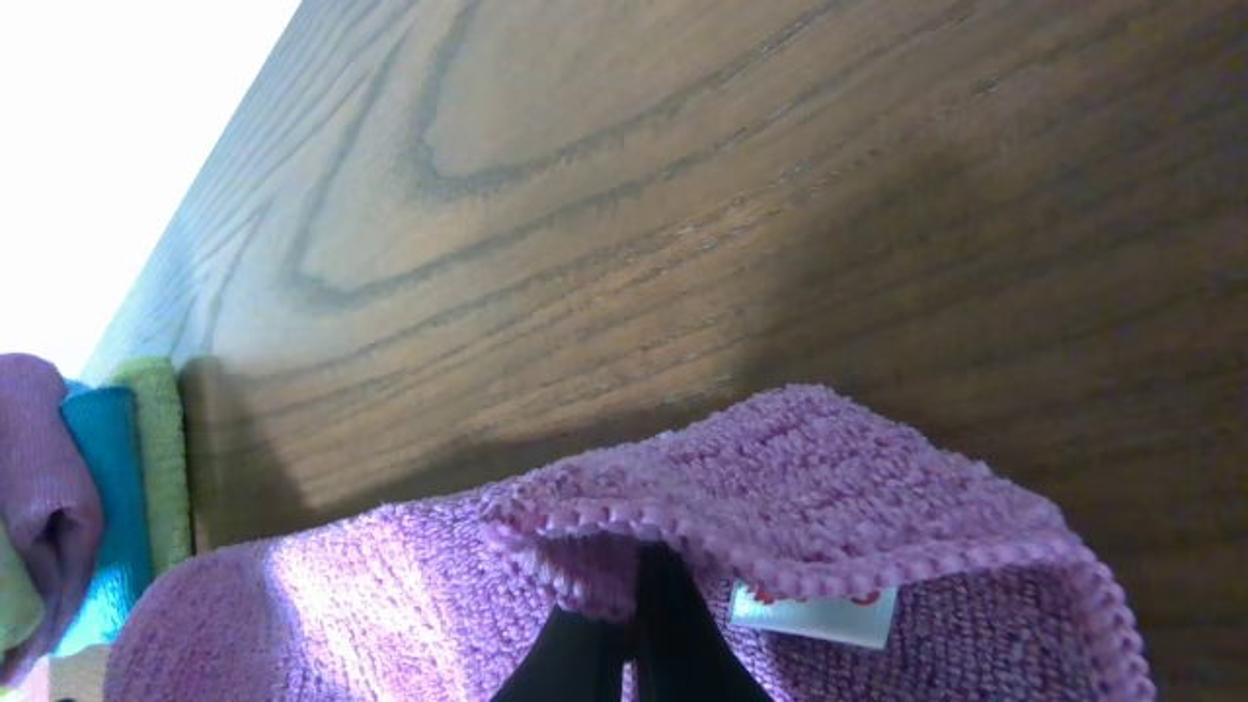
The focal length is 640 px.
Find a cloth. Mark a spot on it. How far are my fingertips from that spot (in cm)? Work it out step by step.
Where the fingertips would meet: at (616, 580), depth ≈ 9.5 cm
Cloth: at (49, 498), depth ≈ 27.2 cm
Forward = object depth − fingertip depth = 27.2 − 9.5 = 17.7 cm
Right of the fingertips ≈ -24.7 cm
Down from the fingertips ≈ 3.0 cm
Distance = √(forward² + right² + down²) = √(17.7² + (-24.7)² + 3.0²) = 30.5 cm
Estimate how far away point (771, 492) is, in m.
0.077
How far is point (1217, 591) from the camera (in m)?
0.064
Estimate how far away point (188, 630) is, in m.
0.208
